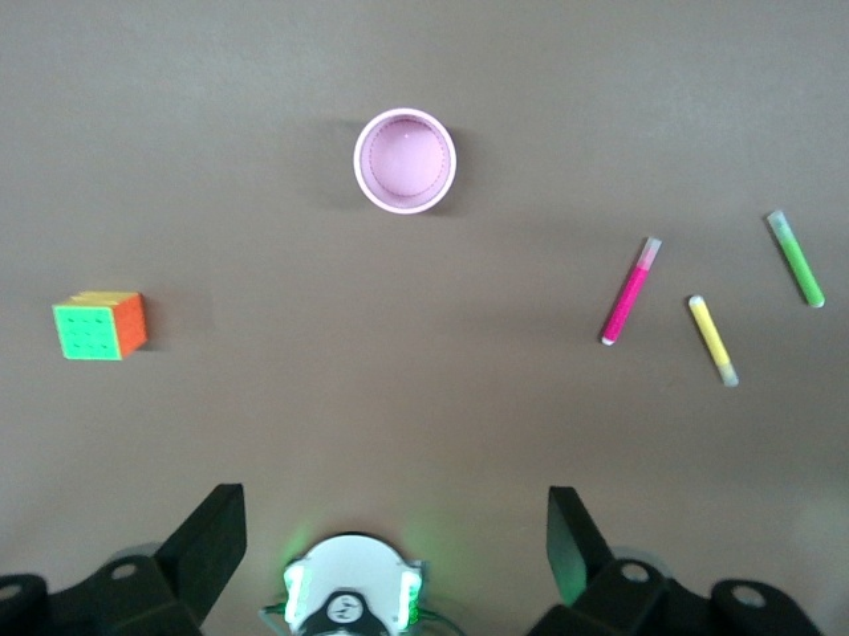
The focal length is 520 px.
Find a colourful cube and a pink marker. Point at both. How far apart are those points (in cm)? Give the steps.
Colourful cube: pixel (100, 326), depth: about 54.0 cm
Pink marker: pixel (629, 292), depth: about 59.3 cm
Gap across the image: about 58.1 cm
Depth gap = 59.3 - 54.0 = 5.3 cm
Total distance = sqrt(gap across the image^2 + depth gap^2) = sqrt(58.1^2 + 5.3^2) = 58.3 cm
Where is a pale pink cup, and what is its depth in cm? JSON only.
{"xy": [405, 160], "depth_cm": 53.7}
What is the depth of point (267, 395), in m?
0.64
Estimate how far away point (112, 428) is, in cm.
64.5
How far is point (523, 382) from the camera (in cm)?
63.6
